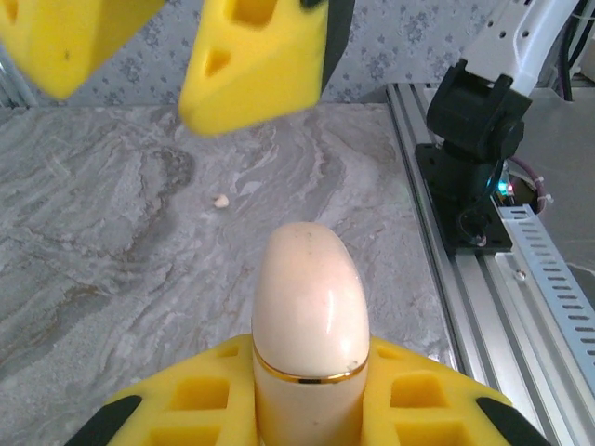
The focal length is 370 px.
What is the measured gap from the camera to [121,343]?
327mm

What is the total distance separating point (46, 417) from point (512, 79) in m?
0.474

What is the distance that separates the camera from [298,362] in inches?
2.39

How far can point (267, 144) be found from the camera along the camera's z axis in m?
0.551

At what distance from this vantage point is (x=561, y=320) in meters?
0.335

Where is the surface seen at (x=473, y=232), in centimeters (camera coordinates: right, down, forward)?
(19.2, 1.0, 39.1)

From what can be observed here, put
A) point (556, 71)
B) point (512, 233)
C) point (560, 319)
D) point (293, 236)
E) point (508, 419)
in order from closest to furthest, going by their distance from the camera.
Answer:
1. point (508, 419)
2. point (293, 236)
3. point (560, 319)
4. point (512, 233)
5. point (556, 71)

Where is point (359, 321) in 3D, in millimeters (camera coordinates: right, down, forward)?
(12, 18, 66)

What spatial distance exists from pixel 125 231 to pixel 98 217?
1.92 inches

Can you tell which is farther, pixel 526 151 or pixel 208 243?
pixel 526 151

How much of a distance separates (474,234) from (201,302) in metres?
0.294

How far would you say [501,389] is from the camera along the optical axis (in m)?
0.290

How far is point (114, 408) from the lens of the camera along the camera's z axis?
61 millimetres

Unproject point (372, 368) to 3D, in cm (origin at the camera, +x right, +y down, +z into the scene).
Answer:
(1.5, 2.9, 7.2)

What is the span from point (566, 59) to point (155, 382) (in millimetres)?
788

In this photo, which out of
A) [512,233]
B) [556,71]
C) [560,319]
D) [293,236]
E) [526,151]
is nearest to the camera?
[293,236]

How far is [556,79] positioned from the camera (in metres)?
0.658

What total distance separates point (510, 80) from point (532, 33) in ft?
0.124

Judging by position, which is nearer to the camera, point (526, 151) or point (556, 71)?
point (526, 151)

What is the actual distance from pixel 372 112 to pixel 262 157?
21.8 cm

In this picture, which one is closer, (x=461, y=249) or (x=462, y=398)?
(x=462, y=398)

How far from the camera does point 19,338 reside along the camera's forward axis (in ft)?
1.086

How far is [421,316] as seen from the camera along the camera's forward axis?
340 mm
